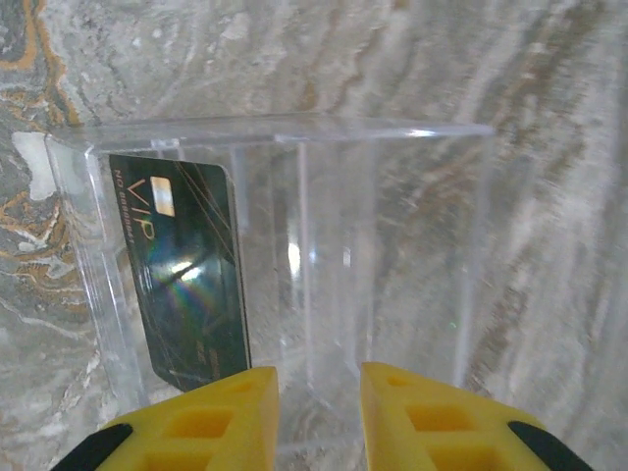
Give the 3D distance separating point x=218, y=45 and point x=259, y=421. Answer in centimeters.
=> 11.7 cm.
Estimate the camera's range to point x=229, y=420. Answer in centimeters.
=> 7.0 cm.
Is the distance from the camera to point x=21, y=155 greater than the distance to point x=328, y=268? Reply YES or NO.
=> NO.
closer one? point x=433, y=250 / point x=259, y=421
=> Point x=259, y=421.
